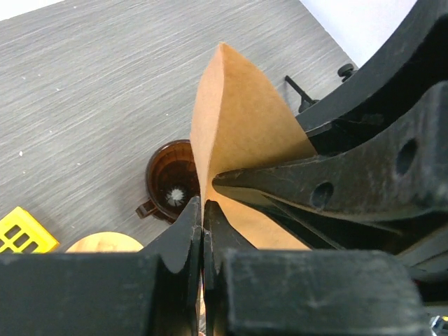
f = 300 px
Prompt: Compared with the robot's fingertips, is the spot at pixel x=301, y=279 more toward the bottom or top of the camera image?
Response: bottom

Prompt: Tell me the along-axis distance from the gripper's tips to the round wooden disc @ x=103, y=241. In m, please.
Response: 0.091 meters

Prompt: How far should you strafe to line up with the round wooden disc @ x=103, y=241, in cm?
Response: left: 12.7 centimeters

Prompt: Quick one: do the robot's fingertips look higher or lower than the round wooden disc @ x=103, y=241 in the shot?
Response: higher

